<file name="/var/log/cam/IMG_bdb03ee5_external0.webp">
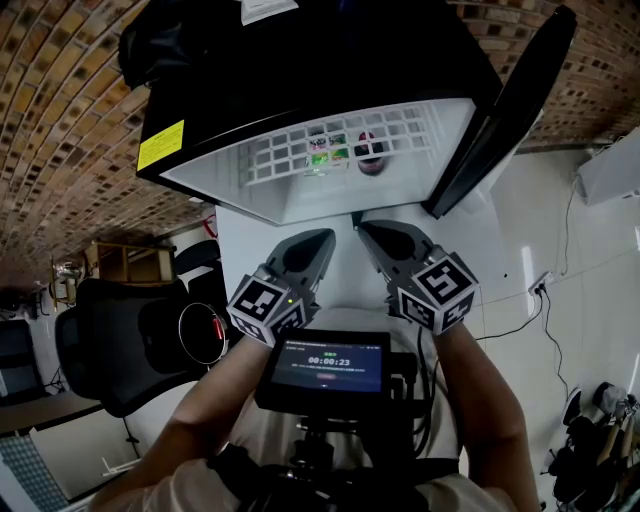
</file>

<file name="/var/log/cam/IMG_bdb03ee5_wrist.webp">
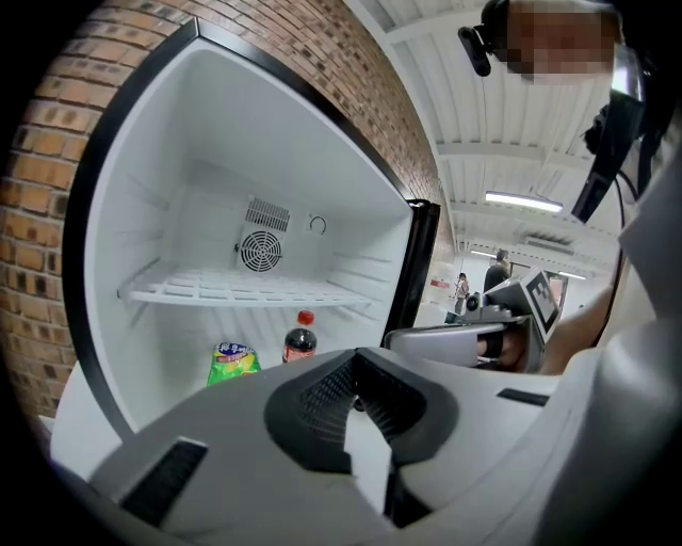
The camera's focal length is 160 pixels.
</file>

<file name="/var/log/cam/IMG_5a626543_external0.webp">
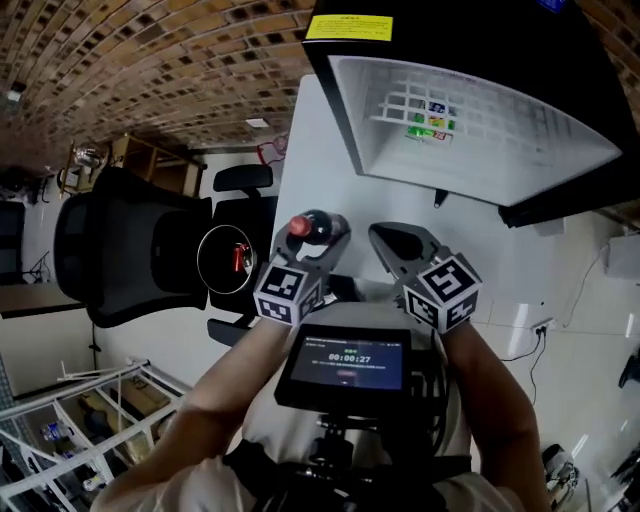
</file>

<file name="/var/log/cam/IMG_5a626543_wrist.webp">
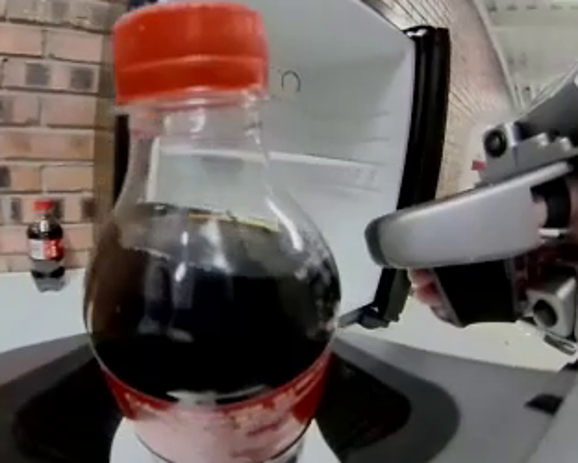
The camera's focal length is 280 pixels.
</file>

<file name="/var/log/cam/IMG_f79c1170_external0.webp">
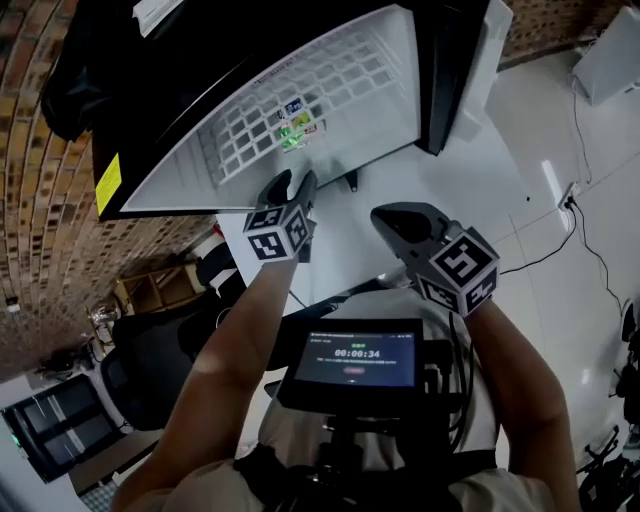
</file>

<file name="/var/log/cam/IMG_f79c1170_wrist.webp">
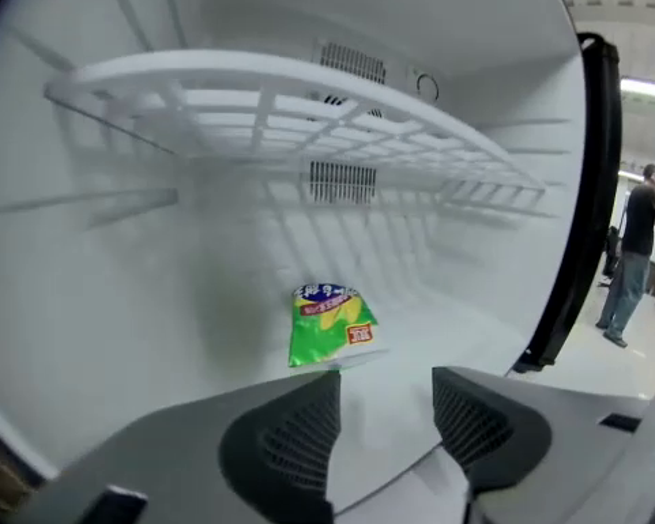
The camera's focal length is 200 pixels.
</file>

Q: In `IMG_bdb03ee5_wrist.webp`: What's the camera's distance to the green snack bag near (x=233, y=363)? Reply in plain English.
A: By my estimate, the green snack bag near (x=233, y=363) is 22.6 cm from the camera.
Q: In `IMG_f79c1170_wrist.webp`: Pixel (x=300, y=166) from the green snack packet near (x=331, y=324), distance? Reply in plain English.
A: In the real scene, pixel (x=300, y=166) and the green snack packet near (x=331, y=324) are separated by 15.9 cm, point to point.
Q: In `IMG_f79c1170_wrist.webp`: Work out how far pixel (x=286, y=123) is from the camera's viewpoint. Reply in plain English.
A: Looking through the camera, pixel (x=286, y=123) is about 10.3 cm away.
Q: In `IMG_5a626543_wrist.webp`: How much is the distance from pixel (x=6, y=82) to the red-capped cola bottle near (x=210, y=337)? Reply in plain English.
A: As the crow flies, pixel (x=6, y=82) to the red-capped cola bottle near (x=210, y=337) is 51.6 cm.
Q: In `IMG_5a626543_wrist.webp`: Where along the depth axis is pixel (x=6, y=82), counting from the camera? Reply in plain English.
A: Along the camera's viewing axis, pixel (x=6, y=82) is 25.2 cm out.
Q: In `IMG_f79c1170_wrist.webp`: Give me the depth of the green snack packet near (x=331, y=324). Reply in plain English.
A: In camera coordinates, the green snack packet near (x=331, y=324) has a depth of 19.2 cm.
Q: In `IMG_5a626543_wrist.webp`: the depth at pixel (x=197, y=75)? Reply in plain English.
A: The distance from the camera to pixel (x=197, y=75) is 6.6 cm.
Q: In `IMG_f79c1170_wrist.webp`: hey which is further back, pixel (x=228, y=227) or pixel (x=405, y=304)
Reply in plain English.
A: Of the two, pixel (x=228, y=227) and pixel (x=405, y=304), the farther is pixel (x=405, y=304).
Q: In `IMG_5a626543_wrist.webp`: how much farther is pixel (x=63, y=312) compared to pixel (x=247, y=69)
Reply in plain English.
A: Behind pixel (x=247, y=69), at a greater camera distance, sits pixel (x=63, y=312), by 24.5 cm.
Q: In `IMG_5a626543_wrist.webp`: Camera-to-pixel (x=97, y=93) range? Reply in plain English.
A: The z-distance from the camera to pixel (x=97, y=93) is 36.3 cm.
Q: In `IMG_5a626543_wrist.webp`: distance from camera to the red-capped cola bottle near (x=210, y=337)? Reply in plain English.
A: The red-capped cola bottle near (x=210, y=337) appears at a camera distance of 7.5 cm.
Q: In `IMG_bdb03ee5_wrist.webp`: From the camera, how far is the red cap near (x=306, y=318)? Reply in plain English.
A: The distance between the lens and the red cap near (x=306, y=318) is 26.4 cm.
